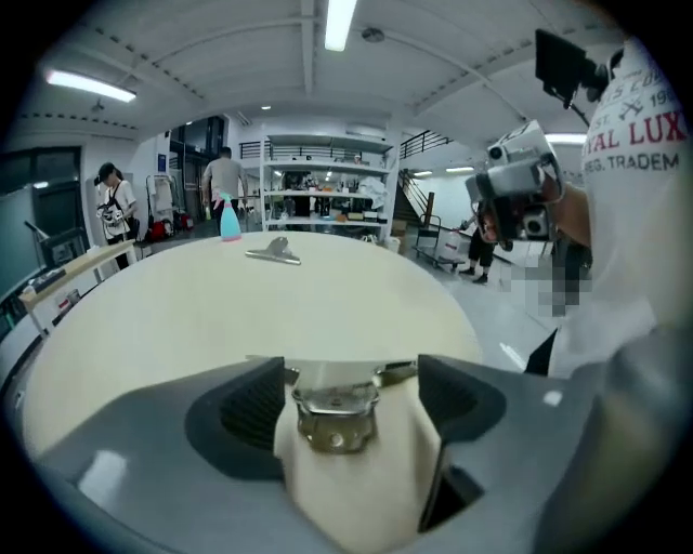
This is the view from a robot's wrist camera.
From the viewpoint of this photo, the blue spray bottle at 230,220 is 52.8 cm away.
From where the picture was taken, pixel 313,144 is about 197.5 cm away.
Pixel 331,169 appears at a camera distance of 210.1 cm.
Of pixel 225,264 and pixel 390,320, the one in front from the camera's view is pixel 390,320.
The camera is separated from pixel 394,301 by 26.7 cm.
